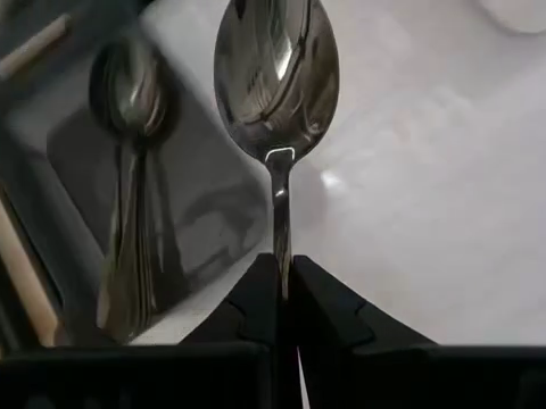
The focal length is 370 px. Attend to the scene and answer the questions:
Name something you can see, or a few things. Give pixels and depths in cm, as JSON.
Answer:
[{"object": "dark bin", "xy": [168, 216], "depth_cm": 27.1}]

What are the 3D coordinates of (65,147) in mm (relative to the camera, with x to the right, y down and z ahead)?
(-171, -47, 292)

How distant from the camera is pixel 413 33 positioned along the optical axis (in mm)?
272

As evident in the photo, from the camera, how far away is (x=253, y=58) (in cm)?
9.9

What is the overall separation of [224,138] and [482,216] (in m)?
0.186

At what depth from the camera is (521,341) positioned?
234 mm

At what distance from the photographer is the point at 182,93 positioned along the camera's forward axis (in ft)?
0.947

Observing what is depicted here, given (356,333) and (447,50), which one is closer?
(356,333)

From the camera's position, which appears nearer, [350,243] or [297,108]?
[297,108]

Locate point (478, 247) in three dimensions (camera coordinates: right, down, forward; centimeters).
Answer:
(13.2, 2.8, 24.5)

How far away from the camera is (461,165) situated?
0.835 feet

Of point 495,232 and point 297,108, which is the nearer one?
point 297,108

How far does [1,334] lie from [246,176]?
0.704 feet

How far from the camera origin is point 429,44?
26.9cm

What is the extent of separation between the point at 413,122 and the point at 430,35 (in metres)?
0.065

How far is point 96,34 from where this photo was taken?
306mm

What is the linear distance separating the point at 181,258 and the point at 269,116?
18.9cm

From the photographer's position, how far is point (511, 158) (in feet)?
0.824
